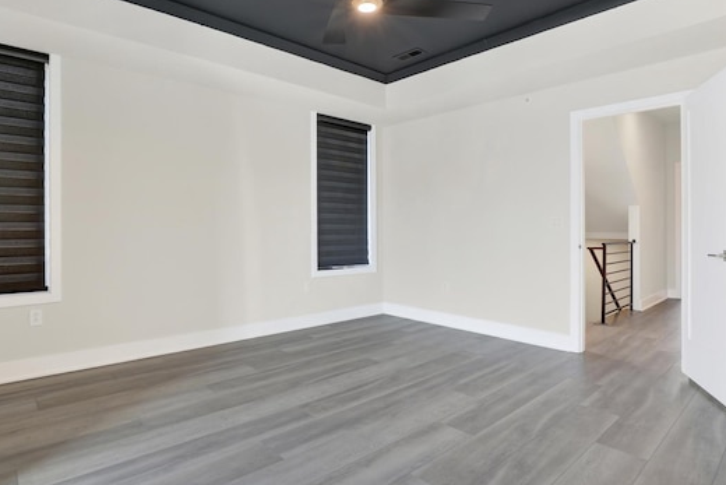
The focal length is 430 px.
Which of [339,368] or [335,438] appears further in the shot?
[339,368]

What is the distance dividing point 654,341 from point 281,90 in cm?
448

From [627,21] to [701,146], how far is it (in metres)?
1.03

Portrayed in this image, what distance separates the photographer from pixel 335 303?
5240 millimetres

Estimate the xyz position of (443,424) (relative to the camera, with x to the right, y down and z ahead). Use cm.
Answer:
(46, 106, 256)

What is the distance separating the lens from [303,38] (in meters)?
3.87

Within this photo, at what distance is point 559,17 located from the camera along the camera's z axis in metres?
3.50

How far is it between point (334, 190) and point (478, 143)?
1780 millimetres

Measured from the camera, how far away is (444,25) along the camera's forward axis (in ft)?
12.2

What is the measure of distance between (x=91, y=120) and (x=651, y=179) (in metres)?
7.07

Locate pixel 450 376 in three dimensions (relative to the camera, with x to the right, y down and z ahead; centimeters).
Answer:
(66, 104, 337)

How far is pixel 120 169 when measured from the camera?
3515mm

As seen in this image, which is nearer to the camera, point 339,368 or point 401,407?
point 401,407

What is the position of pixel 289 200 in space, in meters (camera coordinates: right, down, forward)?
(-0.84, -0.48, 4.77)

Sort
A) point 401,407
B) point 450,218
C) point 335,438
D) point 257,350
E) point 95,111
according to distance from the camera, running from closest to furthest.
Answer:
point 335,438
point 401,407
point 95,111
point 257,350
point 450,218

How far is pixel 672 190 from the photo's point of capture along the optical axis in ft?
23.1

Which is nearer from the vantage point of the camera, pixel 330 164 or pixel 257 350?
pixel 257 350

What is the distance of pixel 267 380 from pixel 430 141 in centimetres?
343

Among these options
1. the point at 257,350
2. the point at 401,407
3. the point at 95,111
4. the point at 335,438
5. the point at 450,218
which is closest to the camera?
the point at 335,438

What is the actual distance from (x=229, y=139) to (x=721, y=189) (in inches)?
155

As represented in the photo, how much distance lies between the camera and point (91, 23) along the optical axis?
9.11 feet

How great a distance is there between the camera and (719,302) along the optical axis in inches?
116

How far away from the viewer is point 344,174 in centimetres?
546
